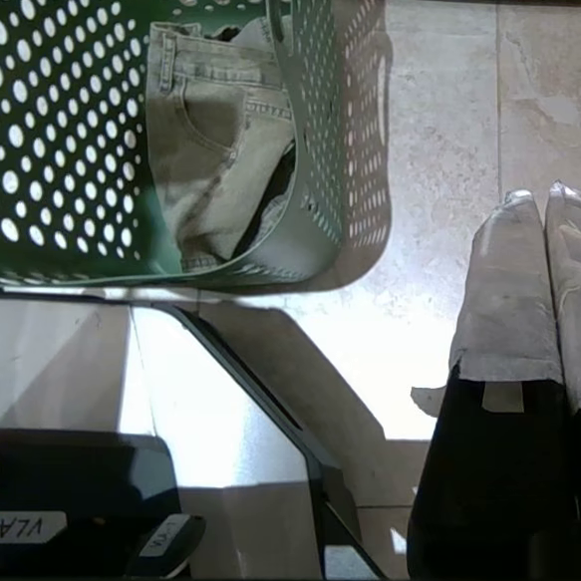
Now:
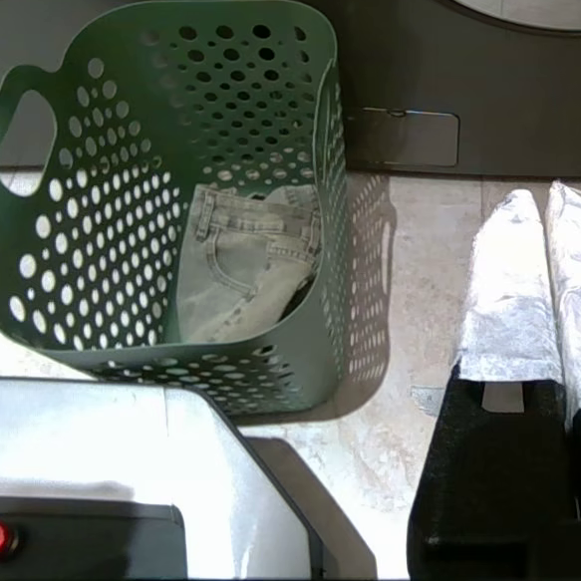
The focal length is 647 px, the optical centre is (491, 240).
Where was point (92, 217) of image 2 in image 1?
[25, 80]
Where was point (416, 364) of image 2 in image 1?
[422, 227]
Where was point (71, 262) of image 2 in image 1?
[8, 142]
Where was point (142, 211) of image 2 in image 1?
[91, 57]
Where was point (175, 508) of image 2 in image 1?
[159, 439]
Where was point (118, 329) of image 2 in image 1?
[84, 204]
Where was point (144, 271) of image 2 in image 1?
[105, 129]
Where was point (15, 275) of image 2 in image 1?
out of view
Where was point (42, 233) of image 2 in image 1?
out of view
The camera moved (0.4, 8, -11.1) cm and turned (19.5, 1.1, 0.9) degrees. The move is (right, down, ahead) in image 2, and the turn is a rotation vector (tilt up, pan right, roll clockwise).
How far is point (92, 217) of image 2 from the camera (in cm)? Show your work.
In image 1: (25, 80)
Lens distortion: too large to triangulate
Depth by eye ~ 64.4 cm
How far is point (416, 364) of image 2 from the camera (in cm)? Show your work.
In image 1: (422, 227)
Lens distortion: small
Corrected for the turn = (422, 227) rotated by (-19.5, -1.1, -0.9) degrees = (407, 456)
Parallax in y = 456 - 364 = 92 px
Pixels from centre = 456 - 240 = 216 px
Depth = (focal length * move down - pixels from centre * move ahead) / parallax = (647 * 8 - 216 * (-11.1)) / 92 = (5176 - (-2397.6)) / 92 = 7573.6 / 92 = 82.3 cm
